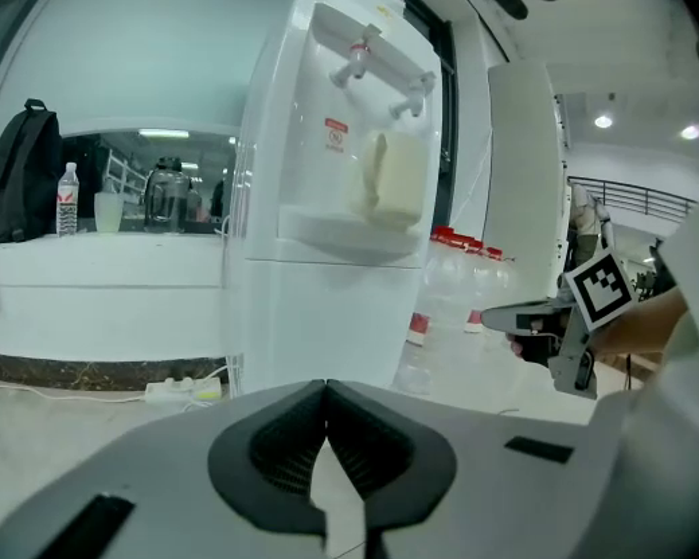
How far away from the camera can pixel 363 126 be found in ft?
0.814

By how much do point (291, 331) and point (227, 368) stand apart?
357mm

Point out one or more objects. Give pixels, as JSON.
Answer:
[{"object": "tall white plastic water dispenser", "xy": [340, 161]}]

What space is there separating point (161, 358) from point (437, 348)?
764mm

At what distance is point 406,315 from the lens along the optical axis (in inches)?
13.98

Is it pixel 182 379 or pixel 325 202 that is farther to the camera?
pixel 182 379

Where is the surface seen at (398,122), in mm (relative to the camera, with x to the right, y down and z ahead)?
(86, -252, 281)

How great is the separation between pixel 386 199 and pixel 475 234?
1.267 metres

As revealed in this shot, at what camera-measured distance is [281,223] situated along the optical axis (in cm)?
18.8

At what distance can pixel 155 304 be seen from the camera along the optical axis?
32.5 centimetres

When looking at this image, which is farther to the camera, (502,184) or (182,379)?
(502,184)

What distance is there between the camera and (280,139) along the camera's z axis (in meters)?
0.167

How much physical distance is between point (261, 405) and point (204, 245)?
0.429 meters

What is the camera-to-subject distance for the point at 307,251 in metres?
0.209

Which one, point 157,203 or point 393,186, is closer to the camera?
point 393,186

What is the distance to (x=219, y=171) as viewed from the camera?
681 mm

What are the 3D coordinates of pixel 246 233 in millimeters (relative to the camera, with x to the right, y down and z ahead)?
(-97, -45, 175)

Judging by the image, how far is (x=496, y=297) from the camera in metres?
0.850
